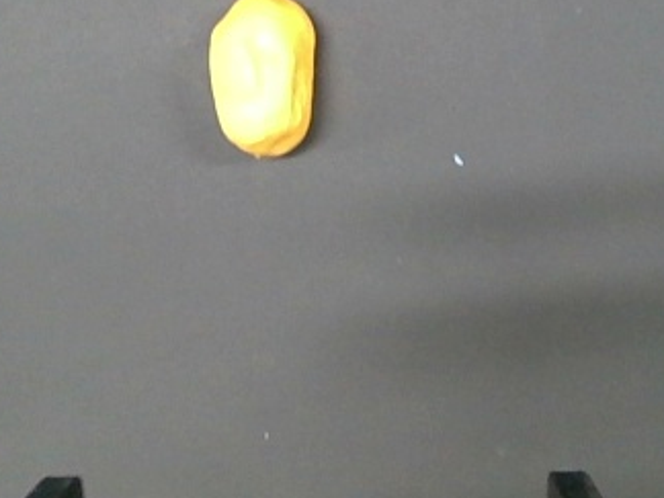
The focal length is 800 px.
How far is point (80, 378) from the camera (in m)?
0.528
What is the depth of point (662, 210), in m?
0.497
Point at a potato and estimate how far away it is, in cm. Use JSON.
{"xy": [261, 72], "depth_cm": 43.7}
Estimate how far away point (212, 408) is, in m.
0.532
